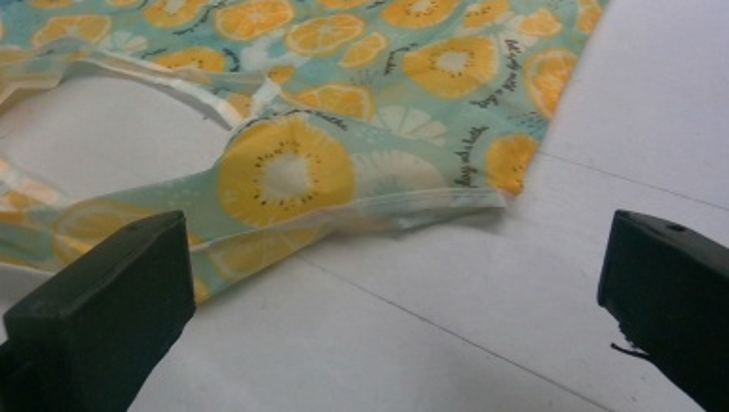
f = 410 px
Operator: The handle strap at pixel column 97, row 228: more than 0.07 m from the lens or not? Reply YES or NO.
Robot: YES.
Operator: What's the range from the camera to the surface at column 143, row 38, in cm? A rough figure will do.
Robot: Its depth is about 26 cm.
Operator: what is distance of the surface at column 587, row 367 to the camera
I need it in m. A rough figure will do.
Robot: Estimated at 0.13 m.
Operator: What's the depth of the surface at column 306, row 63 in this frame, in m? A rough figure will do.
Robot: Somewhere near 0.23 m.
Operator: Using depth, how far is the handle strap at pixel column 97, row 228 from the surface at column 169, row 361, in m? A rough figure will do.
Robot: About 0.05 m.
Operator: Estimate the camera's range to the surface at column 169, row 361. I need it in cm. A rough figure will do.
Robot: Approximately 14 cm.
